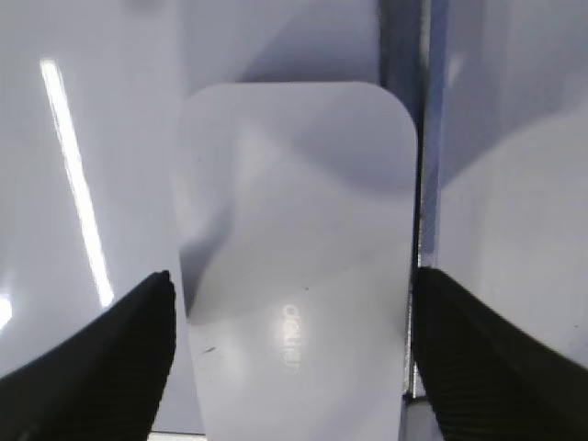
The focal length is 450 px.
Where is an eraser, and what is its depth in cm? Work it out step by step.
Location: (295, 266)
Endpoints: (181, 261), (409, 261)
Span in the image = 409 - 181 = 228 px
Physical span: about 6.3 cm
Distance from the camera = focal length * physical span / span in the image = 450 * 6.3 / 228 = 12.4 cm
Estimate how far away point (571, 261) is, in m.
0.156
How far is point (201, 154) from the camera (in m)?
0.119
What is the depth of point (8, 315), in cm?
19.4
